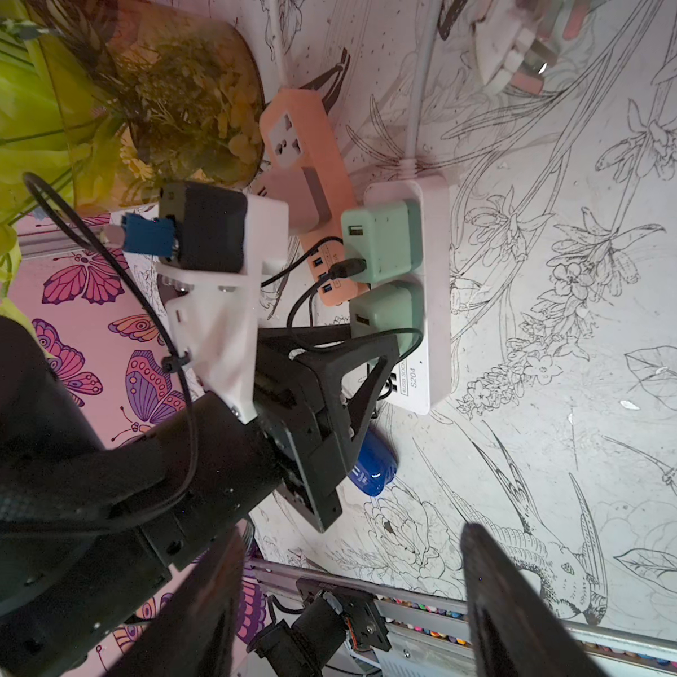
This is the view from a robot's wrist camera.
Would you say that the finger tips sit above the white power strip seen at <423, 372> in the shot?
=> No.
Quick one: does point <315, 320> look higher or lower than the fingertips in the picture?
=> Higher.
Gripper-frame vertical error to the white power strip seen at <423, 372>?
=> Down: 0.059 metres.
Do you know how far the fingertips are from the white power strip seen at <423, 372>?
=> 0.187 metres.
